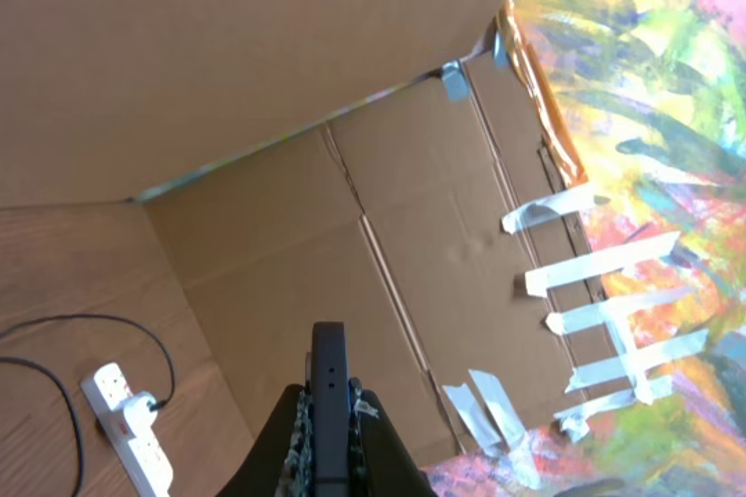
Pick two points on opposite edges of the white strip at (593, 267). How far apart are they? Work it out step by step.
Real span ≈ 32.0 cm
Edge pixels: (526, 287), (674, 245)
Span in the image = √((674 − 526)² + (287 − 245)²) = 154 px
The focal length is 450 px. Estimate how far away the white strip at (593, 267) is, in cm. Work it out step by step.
Distance from the camera = focal length × real span / span in the image = 450 × 32.0 / 154 = 93.5 cm
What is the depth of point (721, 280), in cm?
94.5
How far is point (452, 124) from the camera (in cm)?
93.1
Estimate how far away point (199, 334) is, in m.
1.010
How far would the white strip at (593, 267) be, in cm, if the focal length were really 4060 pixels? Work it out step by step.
Distance from the camera = focal length × real span / span in the image = 4060 × 32.0 / 154 = 843.6 cm
